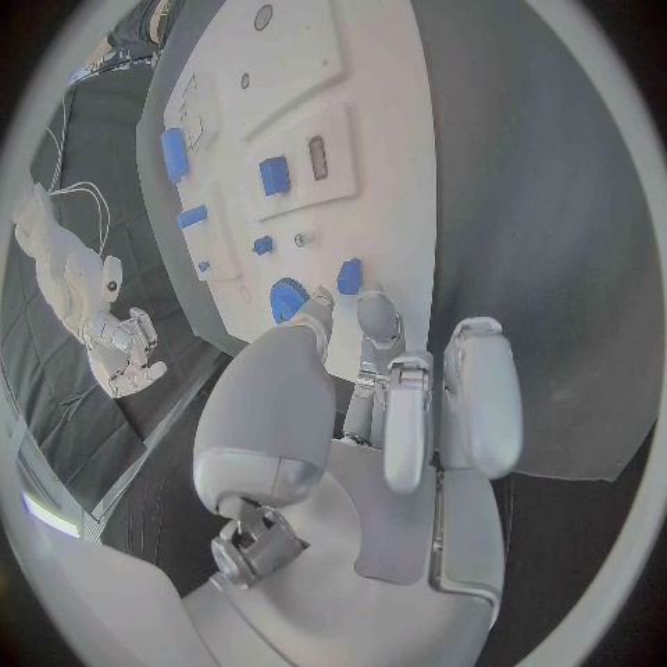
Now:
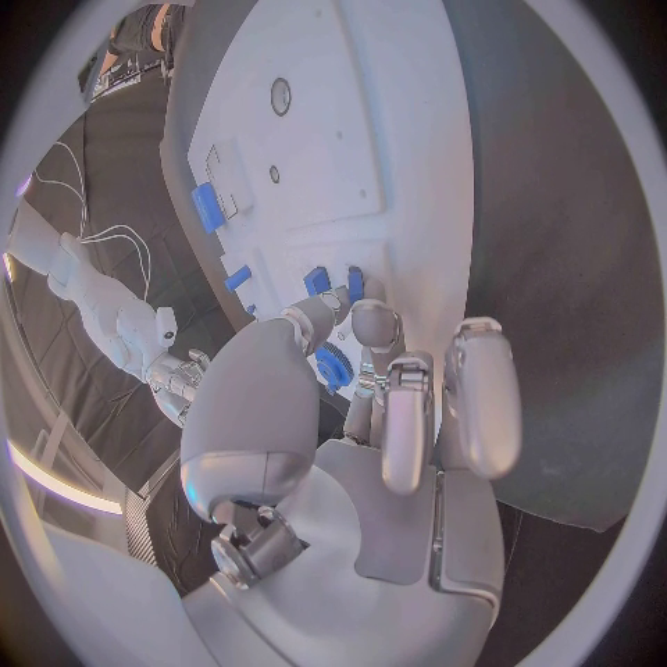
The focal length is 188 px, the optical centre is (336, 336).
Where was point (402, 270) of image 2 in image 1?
[365, 131]
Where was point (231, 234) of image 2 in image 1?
[192, 177]
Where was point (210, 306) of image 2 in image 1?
[169, 307]
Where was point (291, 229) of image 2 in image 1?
[253, 136]
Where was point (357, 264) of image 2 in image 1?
[318, 136]
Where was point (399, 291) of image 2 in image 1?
[363, 156]
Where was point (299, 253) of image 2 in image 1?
[258, 158]
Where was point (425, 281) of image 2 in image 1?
[390, 135]
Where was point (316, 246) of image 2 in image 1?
[276, 139]
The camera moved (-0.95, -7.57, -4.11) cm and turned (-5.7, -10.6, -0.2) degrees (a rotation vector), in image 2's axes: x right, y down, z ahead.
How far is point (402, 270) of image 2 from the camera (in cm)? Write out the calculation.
Match in image 1: (365, 131)
Lens distortion: too large to triangulate
Depth: about 11.5 cm
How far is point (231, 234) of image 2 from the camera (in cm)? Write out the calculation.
Match in image 1: (192, 177)
Lens distortion: too large to triangulate
Depth: about 25.0 cm
